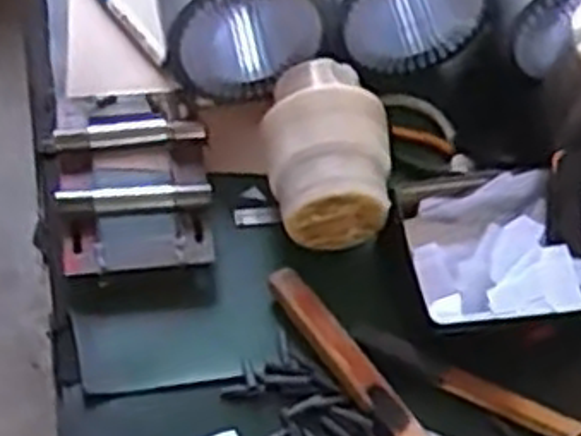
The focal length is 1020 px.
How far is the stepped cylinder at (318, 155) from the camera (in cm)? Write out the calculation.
Edge pixels: (314, 59), (342, 250)
Real size: about 17.2 cm
Size in pixels = sqrt((342 - 314)^2 + (250 - 59)^2) = 193 px
Depth = focal length * real size / size in pixels = 1020 * 17.2 / 193 = 90.9 cm
